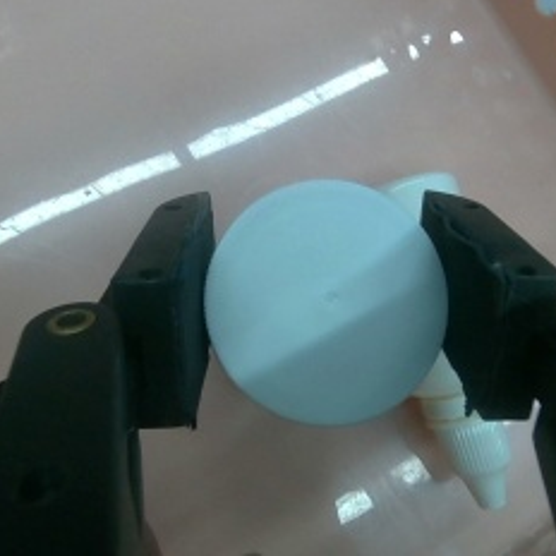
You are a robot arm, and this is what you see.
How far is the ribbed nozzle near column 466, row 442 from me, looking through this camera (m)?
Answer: The camera is 0.12 m from the ribbed nozzle near column 466, row 442.
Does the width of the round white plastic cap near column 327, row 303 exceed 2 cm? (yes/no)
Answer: yes
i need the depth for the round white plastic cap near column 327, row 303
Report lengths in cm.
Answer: Close to 8 cm.
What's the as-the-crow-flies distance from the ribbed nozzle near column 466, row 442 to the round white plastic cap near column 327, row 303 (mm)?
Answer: 65 mm
